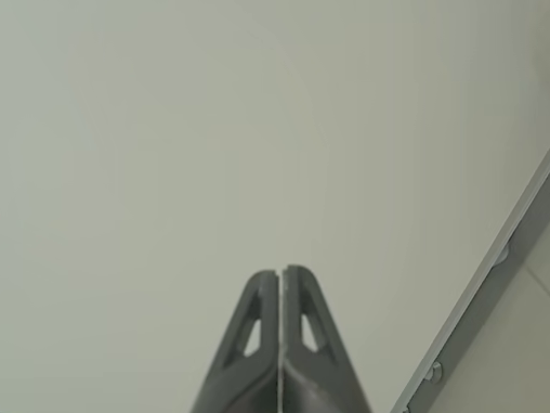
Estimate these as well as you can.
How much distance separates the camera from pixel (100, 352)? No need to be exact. 0.80 m
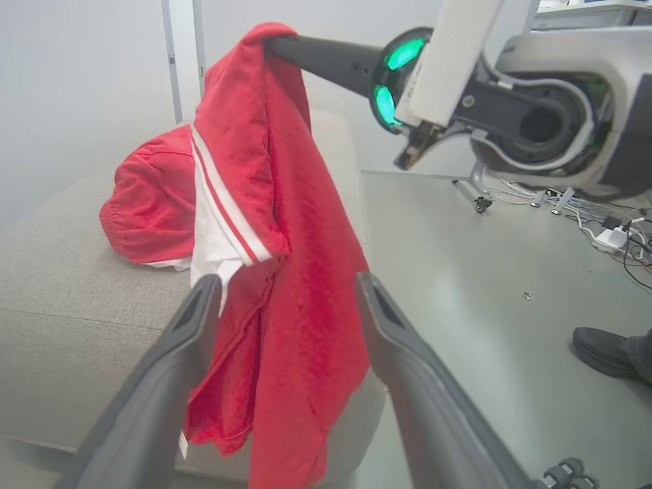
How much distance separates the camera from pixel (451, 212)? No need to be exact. 1.42 m
